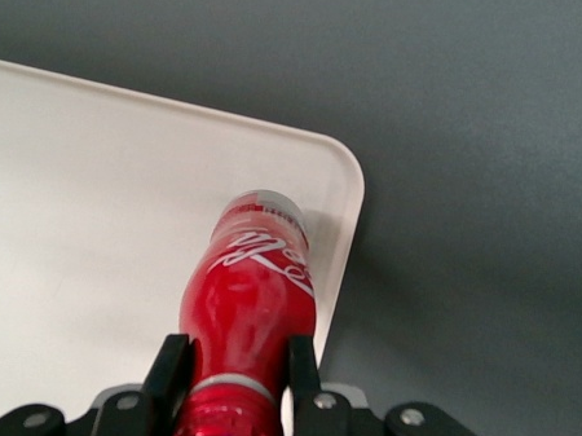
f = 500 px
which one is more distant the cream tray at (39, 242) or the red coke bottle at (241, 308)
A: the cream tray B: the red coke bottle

A

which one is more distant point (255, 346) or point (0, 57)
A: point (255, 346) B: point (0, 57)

B

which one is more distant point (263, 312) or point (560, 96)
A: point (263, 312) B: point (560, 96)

B

